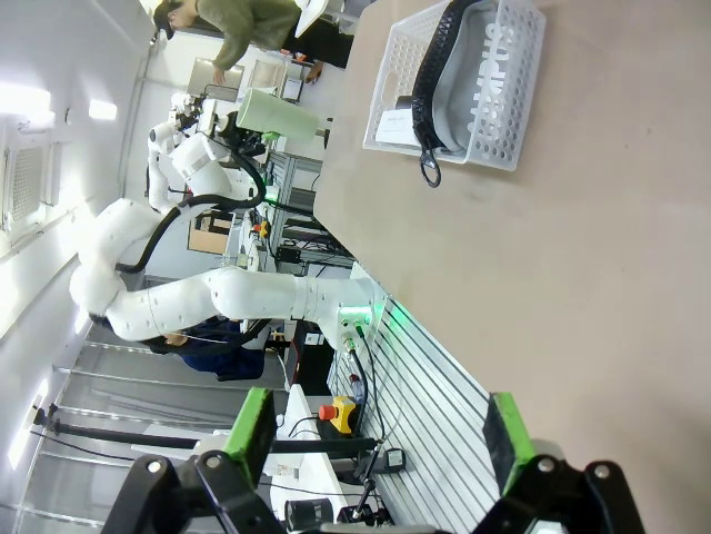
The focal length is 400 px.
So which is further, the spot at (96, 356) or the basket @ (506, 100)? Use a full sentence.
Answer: Between the spot at (96, 356) and the basket @ (506, 100), the object deeper in the scene is the spot at (96, 356).
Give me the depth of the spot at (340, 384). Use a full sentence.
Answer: The distance between the camera and the spot at (340, 384) comes out to 114.2 cm.
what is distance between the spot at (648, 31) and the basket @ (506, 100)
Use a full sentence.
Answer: The direct distance between the spot at (648, 31) and the basket @ (506, 100) works out to 17.0 cm.
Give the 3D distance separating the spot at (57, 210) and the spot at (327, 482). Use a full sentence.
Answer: From the spot at (57, 210) to the spot at (327, 482) it is 301.4 cm.
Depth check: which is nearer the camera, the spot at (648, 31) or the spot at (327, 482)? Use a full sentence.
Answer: Depth-wise, of the spot at (648, 31) and the spot at (327, 482), the nearer is the spot at (648, 31).
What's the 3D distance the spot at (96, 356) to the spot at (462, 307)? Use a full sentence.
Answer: The estimated distance from the spot at (462, 307) to the spot at (96, 356) is 393.6 cm.
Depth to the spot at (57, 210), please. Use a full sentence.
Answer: Along the camera's viewing axis, the spot at (57, 210) is 255.2 cm out.
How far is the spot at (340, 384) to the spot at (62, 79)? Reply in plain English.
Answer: Straight-line distance, the spot at (340, 384) to the spot at (62, 79): 296.3 cm.
